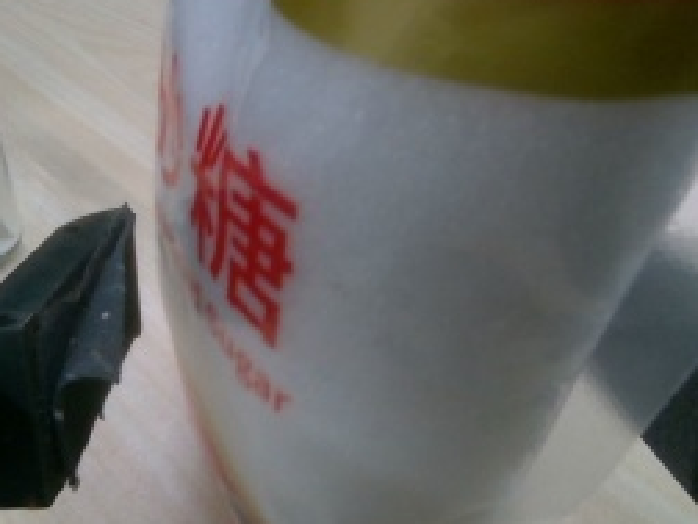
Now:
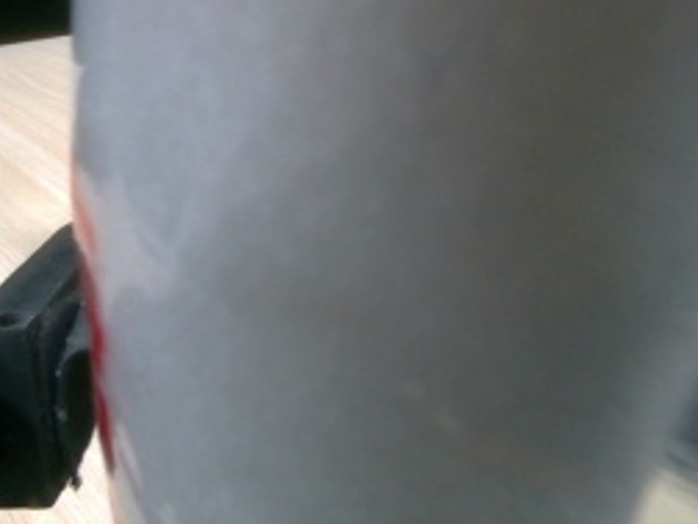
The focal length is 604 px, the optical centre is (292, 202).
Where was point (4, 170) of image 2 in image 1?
out of view
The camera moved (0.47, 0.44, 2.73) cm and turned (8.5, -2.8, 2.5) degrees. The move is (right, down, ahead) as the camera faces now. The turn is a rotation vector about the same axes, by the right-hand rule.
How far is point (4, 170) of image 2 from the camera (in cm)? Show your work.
Match in image 1: out of view, so can't triangulate
Depth ≈ 32.9 cm
